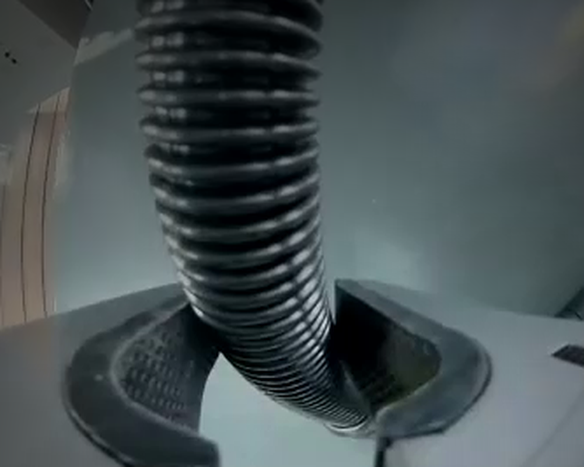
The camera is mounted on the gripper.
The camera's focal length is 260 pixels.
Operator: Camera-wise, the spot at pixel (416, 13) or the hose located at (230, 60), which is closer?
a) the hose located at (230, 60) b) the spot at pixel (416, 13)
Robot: a
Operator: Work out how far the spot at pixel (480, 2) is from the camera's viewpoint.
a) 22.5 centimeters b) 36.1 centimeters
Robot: a
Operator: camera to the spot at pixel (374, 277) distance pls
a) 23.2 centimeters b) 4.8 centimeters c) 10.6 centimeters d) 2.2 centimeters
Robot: a
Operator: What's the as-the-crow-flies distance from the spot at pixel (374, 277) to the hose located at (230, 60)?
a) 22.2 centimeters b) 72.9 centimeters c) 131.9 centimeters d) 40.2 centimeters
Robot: a
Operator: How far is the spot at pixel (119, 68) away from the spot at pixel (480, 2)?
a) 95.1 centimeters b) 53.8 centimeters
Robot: b
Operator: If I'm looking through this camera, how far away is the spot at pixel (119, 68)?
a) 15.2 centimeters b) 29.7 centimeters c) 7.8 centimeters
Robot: b
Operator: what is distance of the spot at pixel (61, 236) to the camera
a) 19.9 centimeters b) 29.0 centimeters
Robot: b
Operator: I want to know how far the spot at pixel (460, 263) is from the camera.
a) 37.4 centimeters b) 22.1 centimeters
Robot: b
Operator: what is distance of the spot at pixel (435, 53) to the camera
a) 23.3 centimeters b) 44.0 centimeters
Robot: a
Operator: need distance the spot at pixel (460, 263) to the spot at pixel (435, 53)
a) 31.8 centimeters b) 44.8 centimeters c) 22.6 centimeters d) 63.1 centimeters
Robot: c
